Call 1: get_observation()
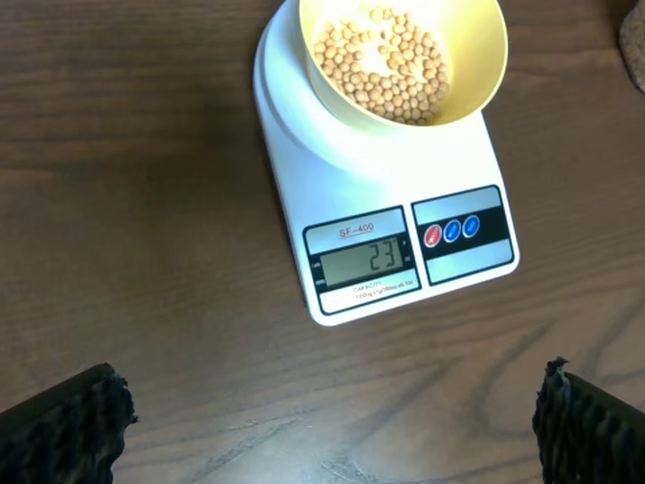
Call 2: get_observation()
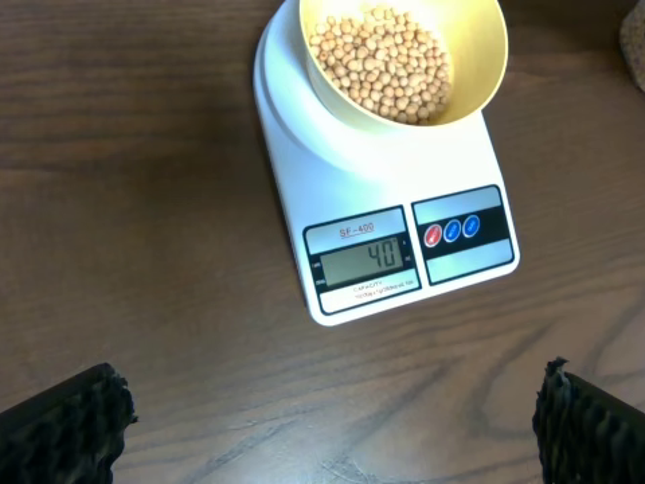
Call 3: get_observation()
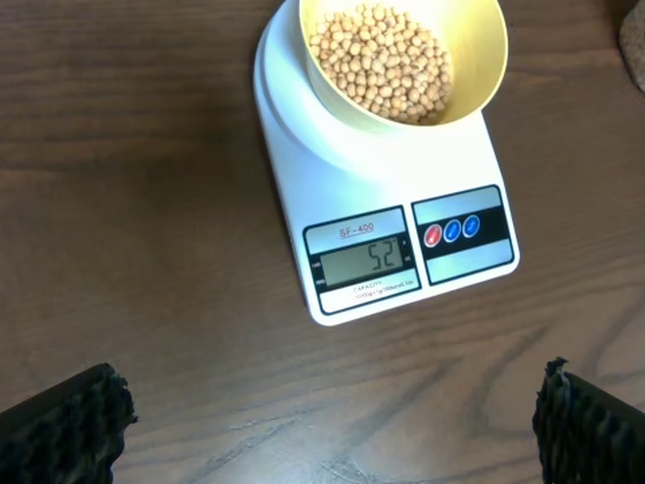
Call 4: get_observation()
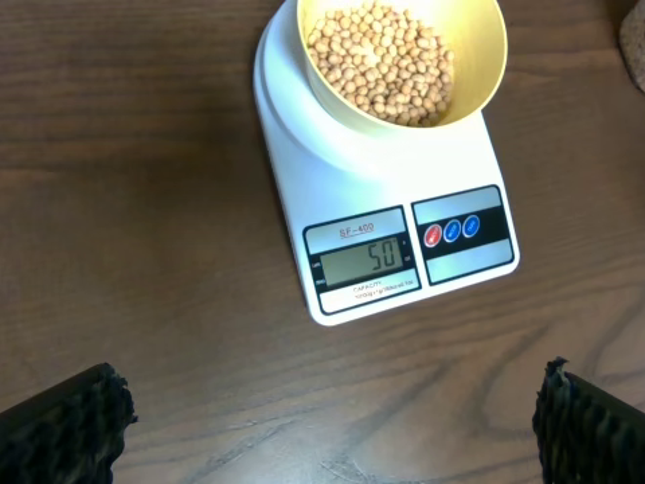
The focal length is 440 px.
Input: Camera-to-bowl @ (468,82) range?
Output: 10 in.
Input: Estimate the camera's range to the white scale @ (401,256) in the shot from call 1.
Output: 11 in.
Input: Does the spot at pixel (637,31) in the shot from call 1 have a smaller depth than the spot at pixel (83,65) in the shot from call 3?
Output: Nope.
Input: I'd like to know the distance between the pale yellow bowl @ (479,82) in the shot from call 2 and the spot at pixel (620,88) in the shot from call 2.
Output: 8 in.
